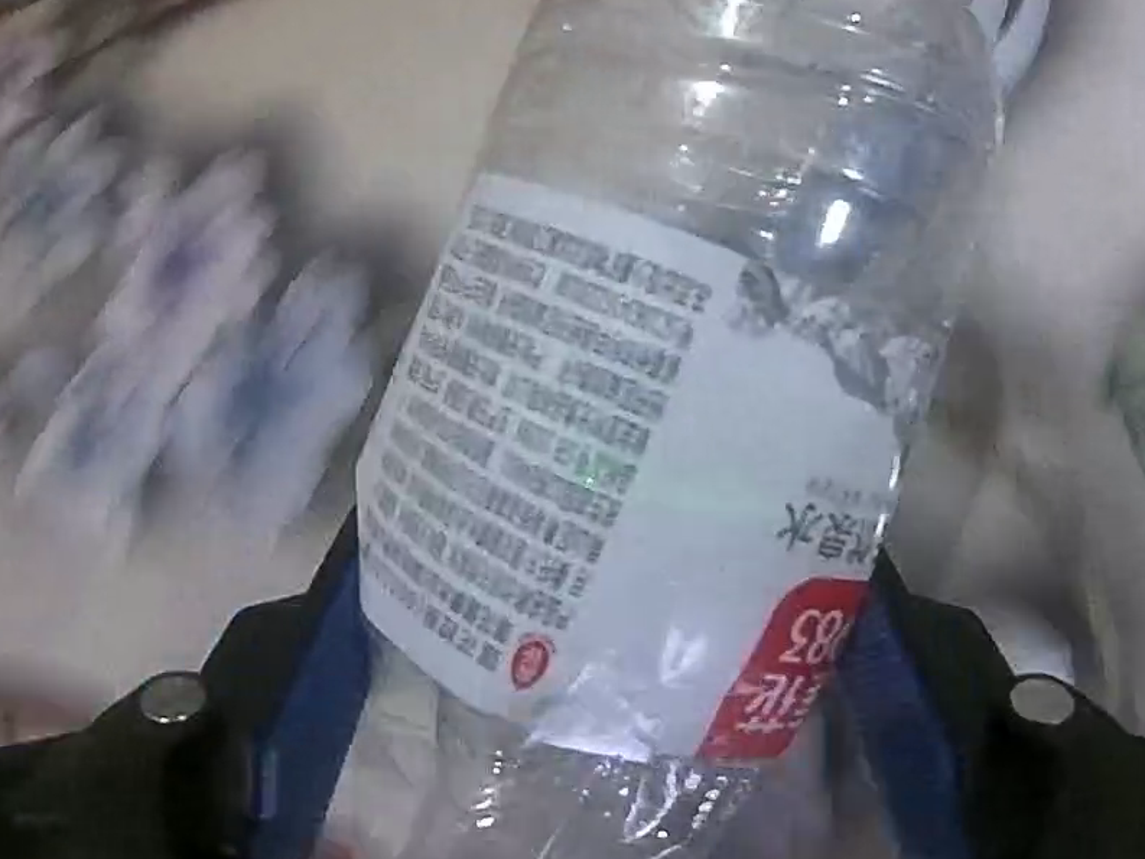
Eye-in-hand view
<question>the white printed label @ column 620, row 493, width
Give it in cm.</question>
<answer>5.6 cm, roughly.</answer>
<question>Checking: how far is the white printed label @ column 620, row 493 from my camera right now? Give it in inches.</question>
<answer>Looks like 3.2 in.</answer>
